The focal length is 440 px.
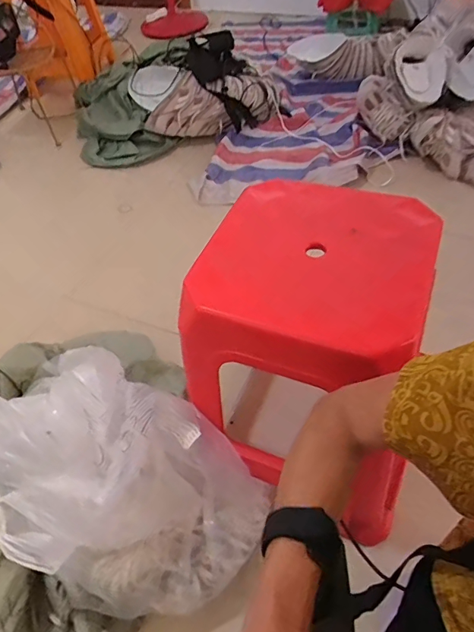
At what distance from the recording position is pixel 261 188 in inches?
27.71

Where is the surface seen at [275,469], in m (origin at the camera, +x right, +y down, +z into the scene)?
(0.063, 0.252, 0.723)

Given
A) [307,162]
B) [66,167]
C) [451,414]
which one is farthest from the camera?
[66,167]

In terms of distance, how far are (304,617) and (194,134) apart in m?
1.80

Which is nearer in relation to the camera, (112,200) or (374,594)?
(374,594)

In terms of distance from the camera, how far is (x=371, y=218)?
593 millimetres

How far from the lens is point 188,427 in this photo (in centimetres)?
68.3

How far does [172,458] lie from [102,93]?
183.3 cm

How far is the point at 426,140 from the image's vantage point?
142.1 centimetres

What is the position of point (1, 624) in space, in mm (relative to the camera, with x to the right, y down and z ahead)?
(-348, 457, 650)

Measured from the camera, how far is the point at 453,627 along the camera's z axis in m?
0.39

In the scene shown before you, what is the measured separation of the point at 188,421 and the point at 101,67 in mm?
2210

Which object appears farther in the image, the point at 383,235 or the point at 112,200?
the point at 112,200

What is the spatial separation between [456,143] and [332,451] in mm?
1303

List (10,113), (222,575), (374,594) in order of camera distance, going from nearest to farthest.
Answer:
(374,594) < (222,575) < (10,113)

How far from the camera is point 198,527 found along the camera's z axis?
0.75 meters

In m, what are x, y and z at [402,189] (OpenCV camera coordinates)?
(0.492, -0.377, 1.308)

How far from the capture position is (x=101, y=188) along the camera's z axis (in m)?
1.53

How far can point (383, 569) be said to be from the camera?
77.3 centimetres

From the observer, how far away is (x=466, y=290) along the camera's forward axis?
132.7 centimetres

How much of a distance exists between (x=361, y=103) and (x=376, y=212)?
1.25 m

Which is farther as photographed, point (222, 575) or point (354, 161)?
point (354, 161)

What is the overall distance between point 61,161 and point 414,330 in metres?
1.79
